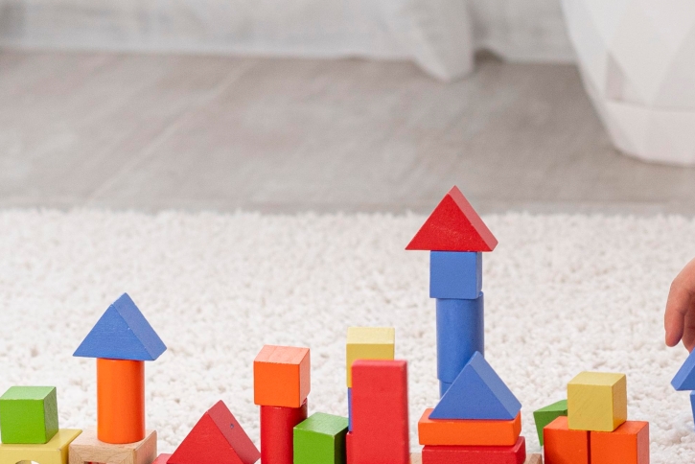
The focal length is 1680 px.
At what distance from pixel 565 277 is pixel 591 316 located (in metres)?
0.10

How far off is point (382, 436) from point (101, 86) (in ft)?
5.15

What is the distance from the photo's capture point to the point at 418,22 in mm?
2292

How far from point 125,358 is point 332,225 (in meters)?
0.64

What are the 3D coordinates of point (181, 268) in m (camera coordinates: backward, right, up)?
(-1.54, -0.15, -0.03)

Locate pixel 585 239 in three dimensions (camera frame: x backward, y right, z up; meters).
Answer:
(-1.55, 0.22, -0.01)

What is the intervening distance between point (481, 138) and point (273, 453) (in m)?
1.01

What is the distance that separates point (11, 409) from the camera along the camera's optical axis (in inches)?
41.6

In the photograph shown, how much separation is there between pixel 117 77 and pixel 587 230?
970 mm

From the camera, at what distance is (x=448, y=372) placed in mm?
1032

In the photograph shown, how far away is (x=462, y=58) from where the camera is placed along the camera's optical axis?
229 cm

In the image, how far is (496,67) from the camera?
2319 millimetres

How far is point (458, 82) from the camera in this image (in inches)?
88.7

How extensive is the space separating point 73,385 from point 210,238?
1.19 feet

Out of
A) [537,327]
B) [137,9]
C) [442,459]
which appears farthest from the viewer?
[137,9]

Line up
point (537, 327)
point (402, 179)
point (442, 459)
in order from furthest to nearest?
point (402, 179) → point (537, 327) → point (442, 459)

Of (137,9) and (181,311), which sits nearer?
(181,311)

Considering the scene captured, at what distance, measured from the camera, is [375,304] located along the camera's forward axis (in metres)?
1.42

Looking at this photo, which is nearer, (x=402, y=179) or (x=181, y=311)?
(x=181, y=311)

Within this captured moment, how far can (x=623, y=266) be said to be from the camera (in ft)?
4.83

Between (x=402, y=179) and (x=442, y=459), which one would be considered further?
(x=402, y=179)

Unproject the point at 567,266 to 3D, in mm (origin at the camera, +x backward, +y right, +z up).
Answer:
(-1471, 193, -31)

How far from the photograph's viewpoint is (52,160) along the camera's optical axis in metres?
1.97
